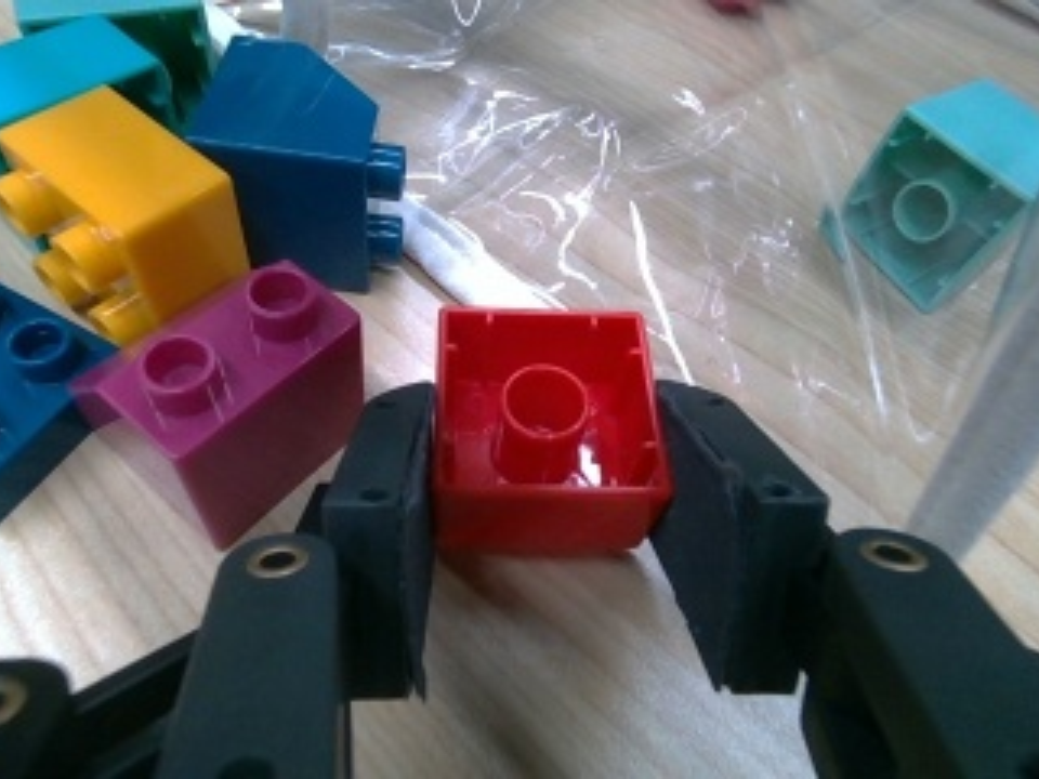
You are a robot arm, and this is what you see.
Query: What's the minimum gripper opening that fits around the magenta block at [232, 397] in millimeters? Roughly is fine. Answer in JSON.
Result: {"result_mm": 32}
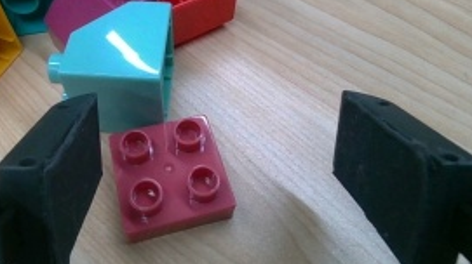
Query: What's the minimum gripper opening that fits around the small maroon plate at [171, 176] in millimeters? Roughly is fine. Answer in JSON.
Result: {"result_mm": 32}
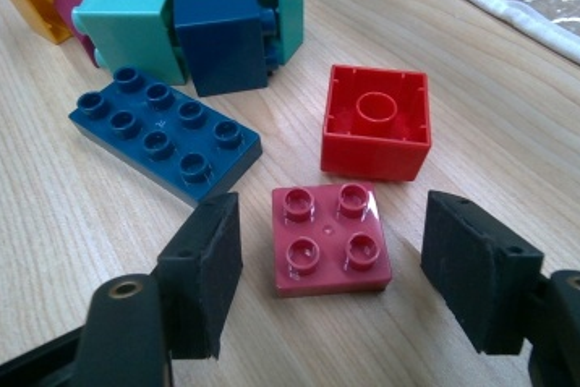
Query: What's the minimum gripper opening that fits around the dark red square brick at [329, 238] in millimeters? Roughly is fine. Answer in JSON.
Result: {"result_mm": 31}
